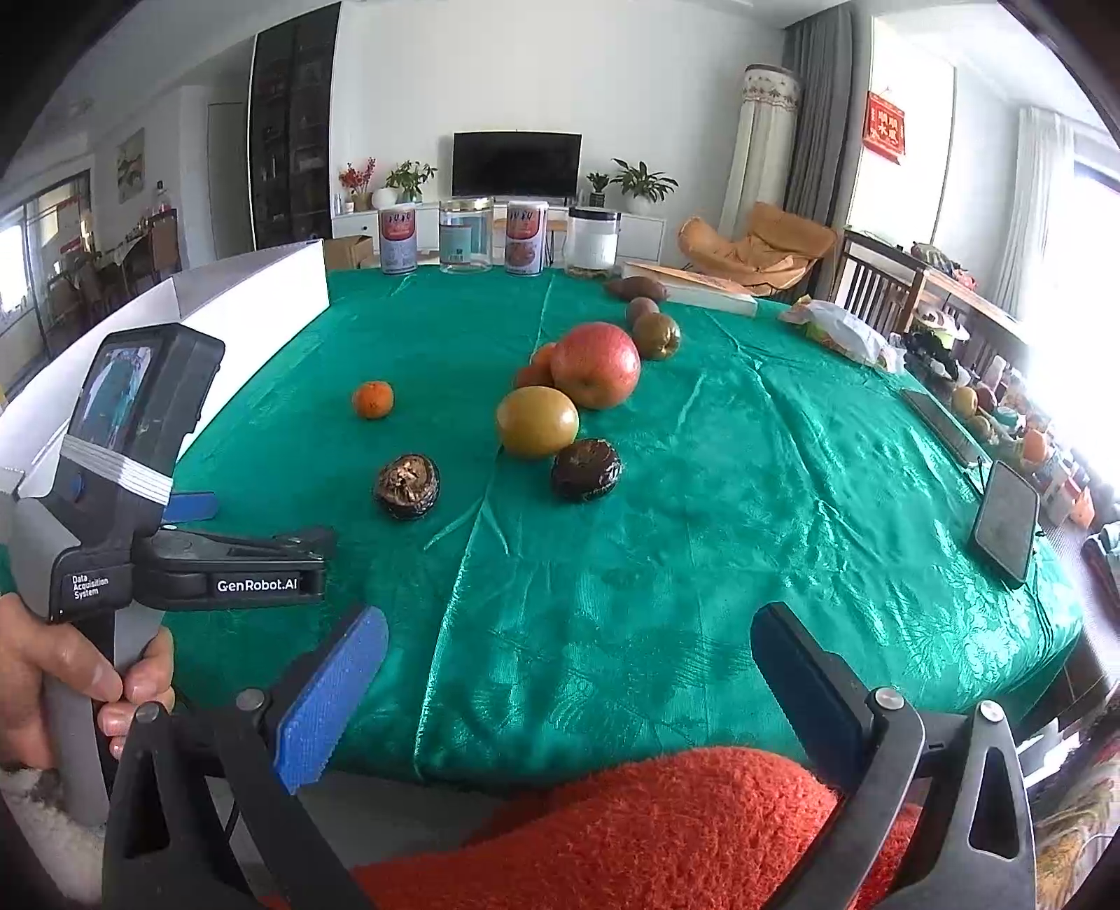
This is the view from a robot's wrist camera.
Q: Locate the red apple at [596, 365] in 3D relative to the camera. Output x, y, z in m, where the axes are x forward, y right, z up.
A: (0.291, 0.021, 0.081)
